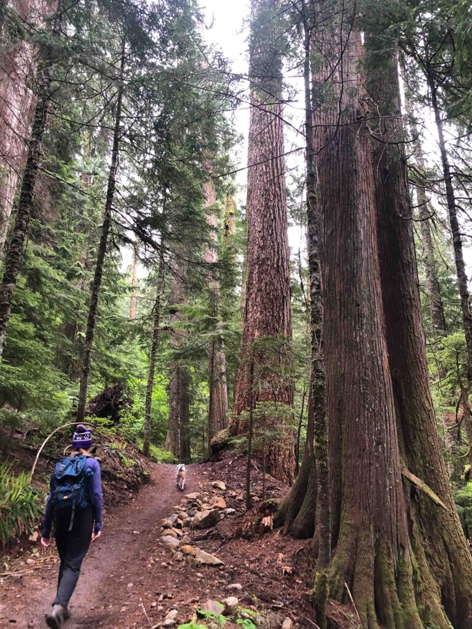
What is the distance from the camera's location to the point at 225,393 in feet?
40.1

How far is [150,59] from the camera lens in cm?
652

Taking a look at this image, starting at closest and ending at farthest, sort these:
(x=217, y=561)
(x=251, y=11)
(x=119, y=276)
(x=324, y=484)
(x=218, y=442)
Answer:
(x=324, y=484) < (x=217, y=561) < (x=251, y=11) < (x=218, y=442) < (x=119, y=276)

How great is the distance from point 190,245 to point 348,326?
5.42 metres

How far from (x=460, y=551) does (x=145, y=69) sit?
29.5 ft

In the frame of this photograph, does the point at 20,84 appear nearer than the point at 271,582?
No

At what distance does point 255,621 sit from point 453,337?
6.01 meters

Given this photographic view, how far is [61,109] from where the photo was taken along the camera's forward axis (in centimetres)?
643

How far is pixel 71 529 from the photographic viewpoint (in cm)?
313

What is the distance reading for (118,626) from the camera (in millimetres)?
2943

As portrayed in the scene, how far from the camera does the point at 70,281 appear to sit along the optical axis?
12297mm

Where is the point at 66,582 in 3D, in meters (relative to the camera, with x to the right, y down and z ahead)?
(-1.49, 2.35, 3.04)

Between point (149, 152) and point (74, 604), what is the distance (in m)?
7.54

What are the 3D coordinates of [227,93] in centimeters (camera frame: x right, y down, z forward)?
(-12, -306, 481)

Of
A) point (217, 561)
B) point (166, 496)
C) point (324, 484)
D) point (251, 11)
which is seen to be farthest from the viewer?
point (166, 496)

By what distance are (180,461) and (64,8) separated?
43.7ft

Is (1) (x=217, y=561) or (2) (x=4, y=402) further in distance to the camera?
(2) (x=4, y=402)

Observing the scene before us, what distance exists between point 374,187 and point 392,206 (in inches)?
17.2

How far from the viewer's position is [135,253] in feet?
27.4

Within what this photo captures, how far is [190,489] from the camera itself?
701 cm

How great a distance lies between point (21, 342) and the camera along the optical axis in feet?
18.9

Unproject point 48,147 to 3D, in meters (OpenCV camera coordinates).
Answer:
(-3.81, -3.40, 7.04)
